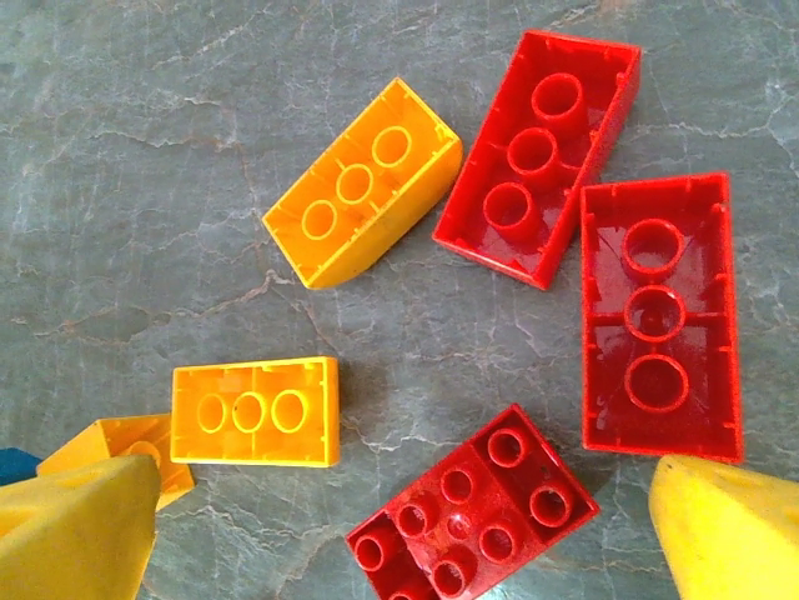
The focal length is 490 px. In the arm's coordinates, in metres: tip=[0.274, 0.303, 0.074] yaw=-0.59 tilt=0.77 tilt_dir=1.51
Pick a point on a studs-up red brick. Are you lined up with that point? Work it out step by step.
Studs-up red brick: pixel (471, 506)
Where the gripper would land if lowered straight down: (468, 456)
Gap right in the image ≈ 0.000 m
Gap up in the image ≈ -0.012 m
Image right, in the arm's axes = (cos(yaw), sin(yaw)) = (cos(-0.59), sin(-0.59)) = (0.831, -0.556)
Image up, in the arm's axes = (-sin(yaw), cos(yaw)) = (0.556, 0.831)
Move = gap right × image right + gap up × image up = 0.000 × (0.831, -0.556) + (-0.012) × (0.556, 0.831) = (-0.007, -0.010) m
Target = tip + move = (0.274, 0.303) + (-0.007, -0.010) = (0.267, 0.293) m
Distance to move = √((-0.007)² + (-0.010)²) = 0.012 m
Lined up (within 0.02 m)? 0.012 < 0.02, so yes
